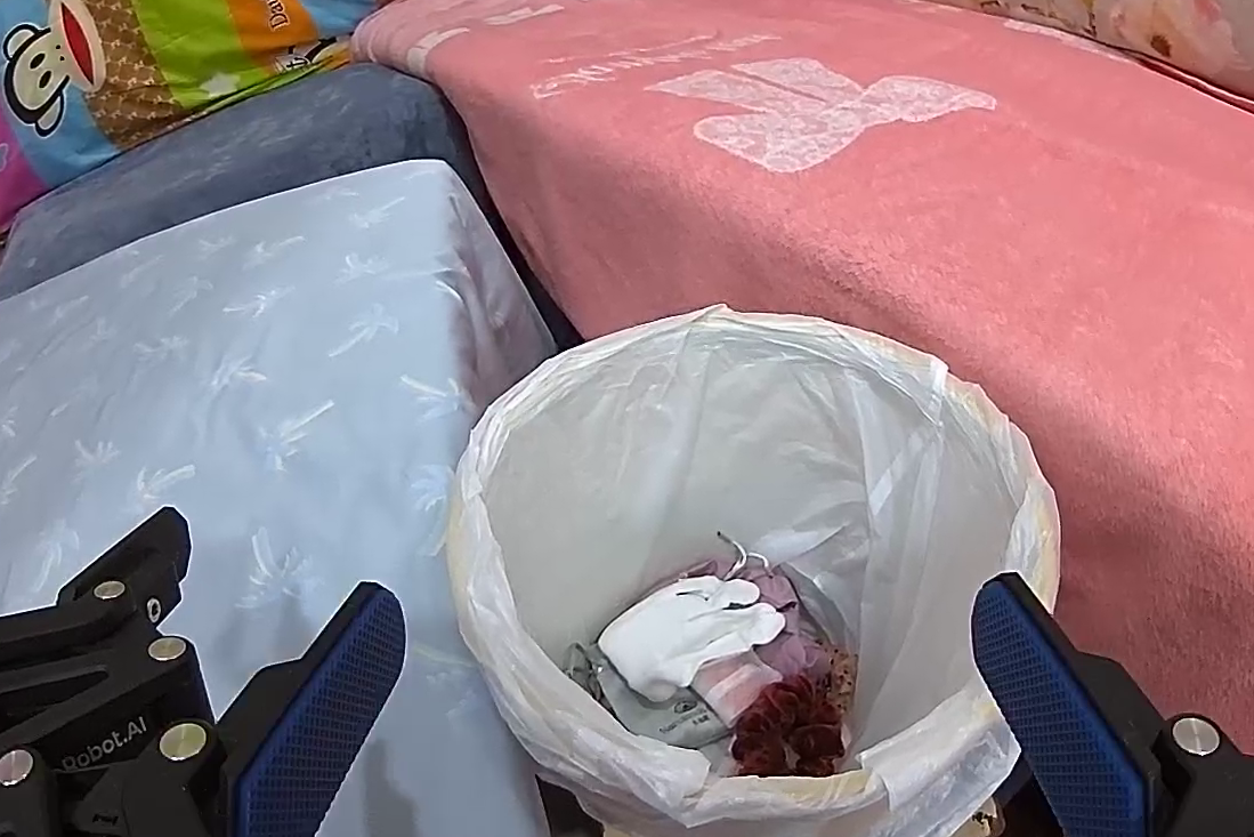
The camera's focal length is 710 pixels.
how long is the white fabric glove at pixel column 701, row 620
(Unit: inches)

4

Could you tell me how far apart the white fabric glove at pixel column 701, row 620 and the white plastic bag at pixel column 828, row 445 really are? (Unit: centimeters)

13

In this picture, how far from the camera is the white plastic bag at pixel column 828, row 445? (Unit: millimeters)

388

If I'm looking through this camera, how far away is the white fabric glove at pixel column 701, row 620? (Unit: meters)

0.41

